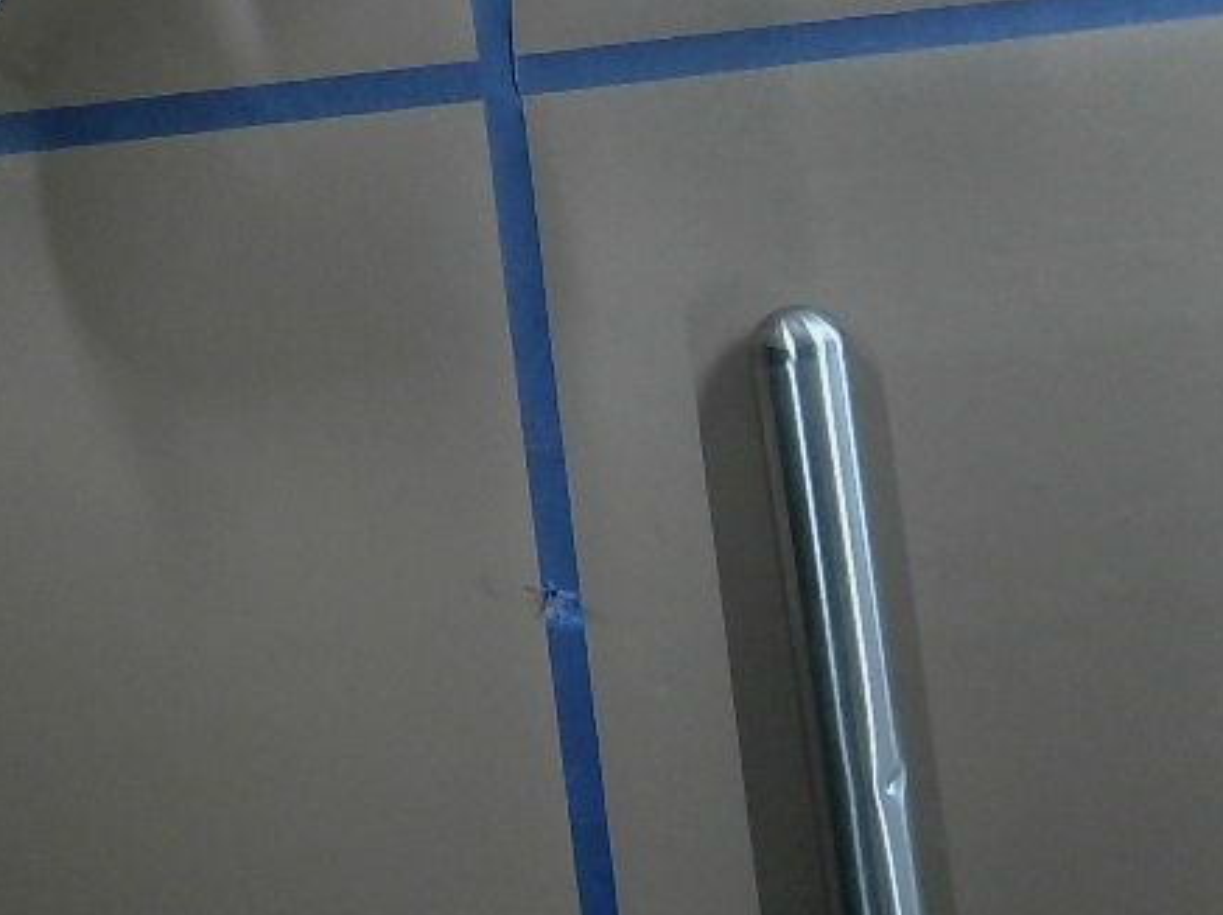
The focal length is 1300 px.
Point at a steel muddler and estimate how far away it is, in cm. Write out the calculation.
Pixel: (846, 656)
Opposite edges: (806, 663), (887, 653)
Apparent size = sqrt((887 - 806)^2 + (663 - 653)^2) = 82 px
True size ≈ 2.0 cm
Distance = focal length * true size / apparent size = 1300 * 2.0 / 82 = 31.7 cm
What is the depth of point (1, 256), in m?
0.315
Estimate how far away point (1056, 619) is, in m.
0.337
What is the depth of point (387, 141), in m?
0.318
